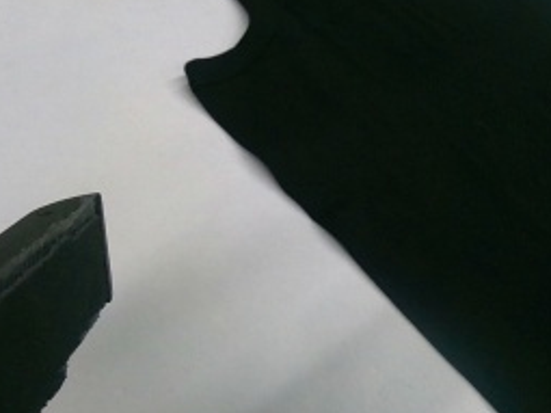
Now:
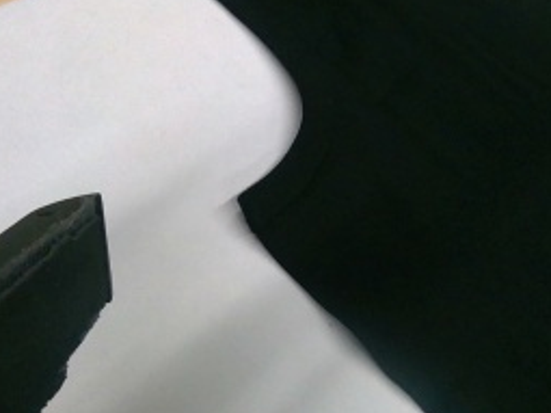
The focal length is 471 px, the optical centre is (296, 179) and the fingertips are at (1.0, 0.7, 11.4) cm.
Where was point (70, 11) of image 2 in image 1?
out of view
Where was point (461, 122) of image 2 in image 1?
[378, 44]
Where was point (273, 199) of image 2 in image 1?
[214, 73]
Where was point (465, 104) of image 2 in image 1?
[384, 34]
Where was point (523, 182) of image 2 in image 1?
[423, 83]
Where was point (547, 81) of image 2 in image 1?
[458, 28]
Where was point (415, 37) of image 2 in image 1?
out of view
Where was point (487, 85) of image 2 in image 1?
[406, 25]
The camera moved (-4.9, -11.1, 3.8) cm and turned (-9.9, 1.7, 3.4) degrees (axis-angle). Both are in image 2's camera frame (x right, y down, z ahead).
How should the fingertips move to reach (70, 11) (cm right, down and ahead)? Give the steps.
Match in image 1: out of view, so can't triangulate
Depth by eye ≈ 26.8 cm
Right of the camera ≈ -13.0 cm
Down from the camera ≈ -9.7 cm
Offset = (right, down, depth) - fingertips = (-13.0, -9.7, 26.8) - (1.0, 0.7, 11.4) = (-14.0, -10.4, 15.4) cm
If I closed now, would that point be between the fingertips? no
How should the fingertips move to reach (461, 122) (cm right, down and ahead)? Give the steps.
Match in image 1: (378, 44)
Lens distortion: small
Without the rotation = (378, 44) rotated by (9.9, -1.7, -3.4) degrees = (358, -53)
Parallax in y = -53 - 122 = -175 px
Pixels from centre = -53 - 179 = -232 px
Depth = (focal length · move down - pixels from centre · move ahead) / parallax = (471 · (-11.1) - (-232) · 3.8) / (-175) = (-5228.1 - (-881.6)) / (-175) = -4346.5 / (-175) = 24.8 cm
Right of the camera = (x - centre x) · depth / focal length = (461 - 296) · 24.8 / 471 = 8.7 cm
Down from the camera = (y - centre y) · depth / focal length = (122 - 179) · 24.8 / 471 = -3.0 cm
Offset = (right, down, depth) - fingertips = (8.7, -3.0, 24.8) - (1.0, 0.7, 11.4) = (7.7, -3.7, 13.4) cm
If I closed now, would that point be between the fingertips? no
